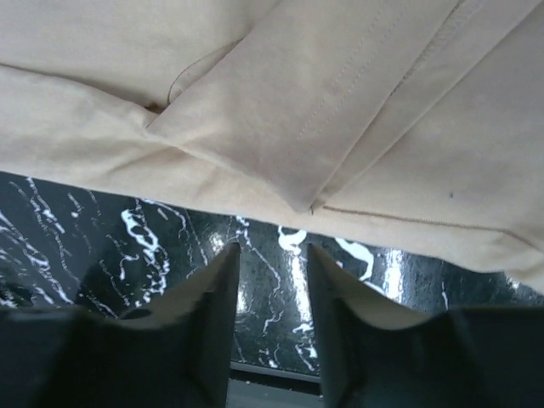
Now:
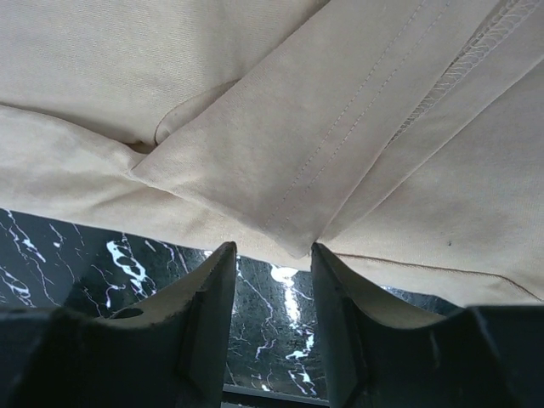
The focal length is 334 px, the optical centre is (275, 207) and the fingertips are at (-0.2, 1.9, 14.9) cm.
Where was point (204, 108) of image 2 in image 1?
[215, 64]
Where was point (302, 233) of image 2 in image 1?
[307, 186]
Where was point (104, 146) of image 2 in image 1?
[121, 107]
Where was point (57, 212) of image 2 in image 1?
[75, 178]
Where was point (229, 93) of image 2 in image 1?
[238, 46]
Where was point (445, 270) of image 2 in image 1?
[448, 226]
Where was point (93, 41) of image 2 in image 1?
[111, 3]
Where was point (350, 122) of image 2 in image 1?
[354, 74]
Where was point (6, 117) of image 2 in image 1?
[29, 83]
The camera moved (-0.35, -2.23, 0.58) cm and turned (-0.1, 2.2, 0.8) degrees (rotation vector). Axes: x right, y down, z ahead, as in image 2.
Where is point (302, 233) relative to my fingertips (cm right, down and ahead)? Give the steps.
Match in image 1: (307, 186)
Lens distortion: small
Without the rotation = (307, 186) rotated by (0.1, -2.2, -0.8) degrees = (294, 185)
Disparity in y = 185 − 233 = -48 px
Pixels from centre = 185 − 207 = -22 px
Depth = (focal length × move down − pixels from centre × move ahead) ÷ disparity = (334 × (-2.23) − (-22) × 0.58) ÷ (-48) = (-744.82 − (-12.76)) ÷ (-48) = -732.06 ÷ (-48) = 15.3 cm
Right of the camera = (x − centre x) × depth ÷ focal length = (302 − 275) × 15.3 ÷ 334 = 1.2 cm
Down from the camera = (y − centre y) × depth ÷ focal length = (233 − 207) × 15.3 ÷ 334 = 1.2 cm
From the fingertips = (right, down, depth) − fingertips = (1.2, 1.2, 15.3) − (-0.2, 1.9, 14.9) = (1.4, -0.7, 0.4) cm
Would closing now pinch that exact spot? maybe
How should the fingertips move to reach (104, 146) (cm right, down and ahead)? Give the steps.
Match in image 1: (121, 107)
Lens distortion: small
Without the rotation = (121, 107) rotated by (0.1, -2.2, -0.8) degrees = (104, 107)
Disparity in y = 107 − 146 = -39 px
Pixels from centre = 107 − 207 = -100 px
Depth = (focal length × move down − pixels from centre × move ahead) ÷ disparity = (334 × (-2.23) − (-100) × 0.58) ÷ (-39) = (-744.82 − (-58)) ÷ (-39) = -686.82 ÷ (-39) = 17.6 cm
Right of the camera = (x − centre x) × depth ÷ focal length = (104 − 275) × 17.6 ÷ 334 = -9.0 cm
Down from the camera = (y − centre y) × depth ÷ focal length = (146 − 207) × 17.6 ÷ 334 = -3.2 cm
From the fingertips = (right, down, depth) − fingertips = (-9.0, -3.2, 17.6) − (-0.2, 1.9, 14.9) = (-8.8, -5.1, 2.7) cm
Would closing now pinch that exact spot? no
